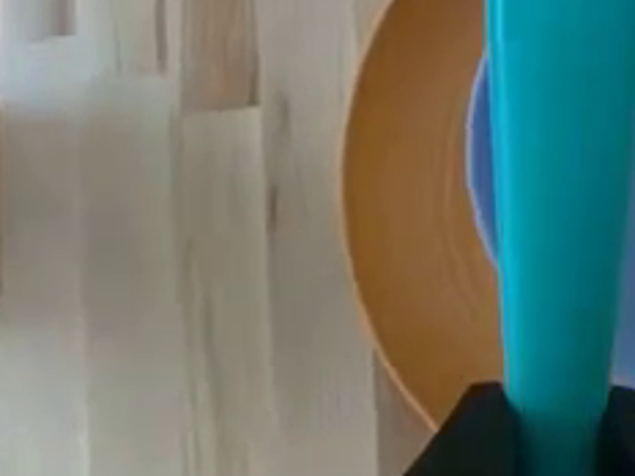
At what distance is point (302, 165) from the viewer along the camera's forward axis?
0.372m

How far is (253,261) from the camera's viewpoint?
0.379 m

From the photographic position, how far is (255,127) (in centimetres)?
38.3

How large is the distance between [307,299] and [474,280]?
0.236ft

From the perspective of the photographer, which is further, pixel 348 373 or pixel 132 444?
pixel 132 444

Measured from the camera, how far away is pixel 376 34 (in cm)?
32.6

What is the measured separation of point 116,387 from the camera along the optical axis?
40.2 centimetres

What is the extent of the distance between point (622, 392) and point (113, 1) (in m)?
0.364

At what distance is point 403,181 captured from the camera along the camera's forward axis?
33.3cm

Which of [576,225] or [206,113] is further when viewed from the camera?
[206,113]

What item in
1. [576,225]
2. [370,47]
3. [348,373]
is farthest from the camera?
[348,373]

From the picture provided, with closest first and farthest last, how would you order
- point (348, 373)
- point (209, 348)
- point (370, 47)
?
point (370, 47)
point (348, 373)
point (209, 348)

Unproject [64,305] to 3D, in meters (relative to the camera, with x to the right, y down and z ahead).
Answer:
(-0.109, 0.030, 0.417)

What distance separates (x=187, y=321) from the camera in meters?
0.389

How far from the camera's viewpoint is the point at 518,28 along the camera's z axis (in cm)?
7.1

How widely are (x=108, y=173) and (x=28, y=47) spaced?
7.3cm

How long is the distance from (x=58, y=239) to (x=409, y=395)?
0.623ft

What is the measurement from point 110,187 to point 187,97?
0.174 feet

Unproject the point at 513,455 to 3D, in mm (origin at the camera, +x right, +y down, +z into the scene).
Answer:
(19, 21, 82)

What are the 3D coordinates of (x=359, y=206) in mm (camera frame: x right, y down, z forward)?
(17, -11, 327)

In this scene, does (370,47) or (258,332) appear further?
(258,332)

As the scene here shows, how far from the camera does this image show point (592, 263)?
81 millimetres
